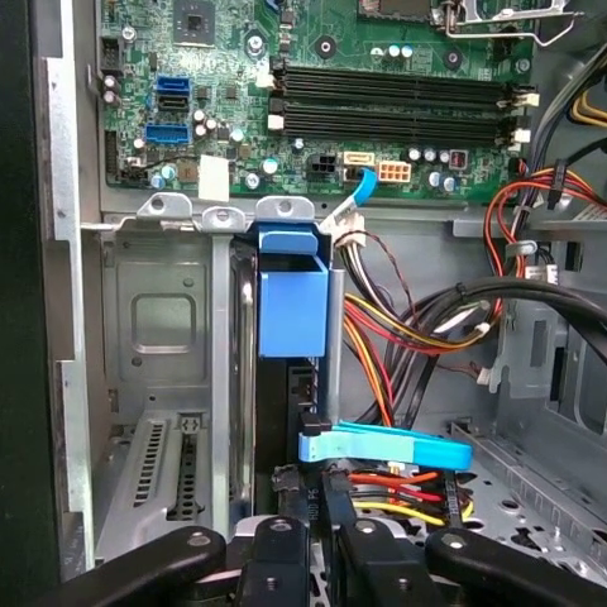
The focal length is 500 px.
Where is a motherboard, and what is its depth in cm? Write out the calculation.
Location: (307, 94)
Edges: (103, 94), (533, 103)
Size in pixels = sqrt((533 - 103)**2 + (103 - 94)**2) = 430 px
Actual size ~ 23.5 cm
Depth = focal length * actual size / size in pixels = 500 * 23.5 / 430 = 27.3 cm
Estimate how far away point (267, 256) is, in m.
0.15
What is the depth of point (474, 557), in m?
0.10
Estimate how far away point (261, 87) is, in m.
0.27
